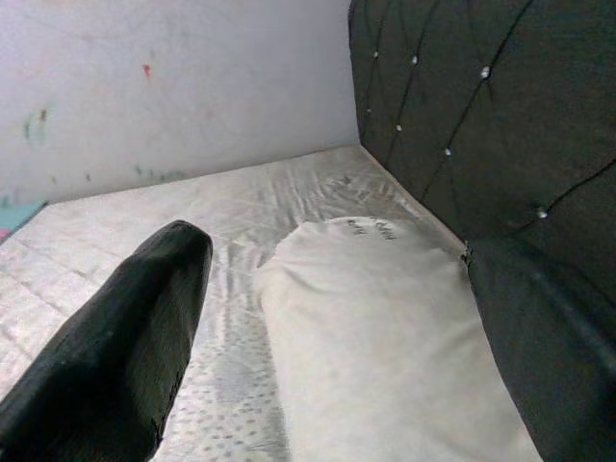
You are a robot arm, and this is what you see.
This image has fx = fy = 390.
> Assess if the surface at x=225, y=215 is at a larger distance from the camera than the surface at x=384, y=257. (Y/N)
Y
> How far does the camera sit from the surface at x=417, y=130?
Maybe 0.907 meters.
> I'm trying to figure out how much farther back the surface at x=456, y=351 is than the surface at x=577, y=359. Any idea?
The surface at x=456, y=351 is farther by 0.330 meters.
